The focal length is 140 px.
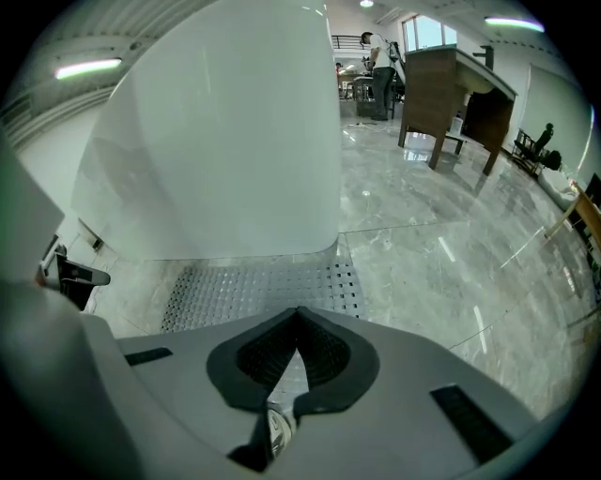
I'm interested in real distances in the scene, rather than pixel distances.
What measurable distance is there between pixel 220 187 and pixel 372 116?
3.33 meters

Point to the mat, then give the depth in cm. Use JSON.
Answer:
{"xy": [254, 286], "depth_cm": 40.0}

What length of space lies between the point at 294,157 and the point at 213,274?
46.2cm

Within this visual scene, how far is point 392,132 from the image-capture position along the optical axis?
1.25 m

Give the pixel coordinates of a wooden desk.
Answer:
(460, 85)

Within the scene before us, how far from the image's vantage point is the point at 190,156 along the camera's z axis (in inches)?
8.31

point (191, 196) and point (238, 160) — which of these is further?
point (191, 196)

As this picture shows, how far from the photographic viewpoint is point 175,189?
0.27 m

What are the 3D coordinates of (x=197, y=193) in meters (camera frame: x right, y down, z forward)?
(-0.231, -0.101, 0.281)

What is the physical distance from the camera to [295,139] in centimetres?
20.5

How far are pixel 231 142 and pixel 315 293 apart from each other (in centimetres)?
38.2

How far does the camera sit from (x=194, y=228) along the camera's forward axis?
14.73 inches

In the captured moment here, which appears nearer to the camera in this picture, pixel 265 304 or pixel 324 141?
pixel 324 141

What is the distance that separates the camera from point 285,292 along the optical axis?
372 mm

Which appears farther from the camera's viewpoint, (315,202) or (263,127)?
(315,202)

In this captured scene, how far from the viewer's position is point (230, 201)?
30.1 centimetres

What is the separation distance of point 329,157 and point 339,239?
27.7cm

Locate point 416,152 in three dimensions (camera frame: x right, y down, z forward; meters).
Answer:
(0.951, -0.680, 0.832)

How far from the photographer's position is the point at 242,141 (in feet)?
0.67
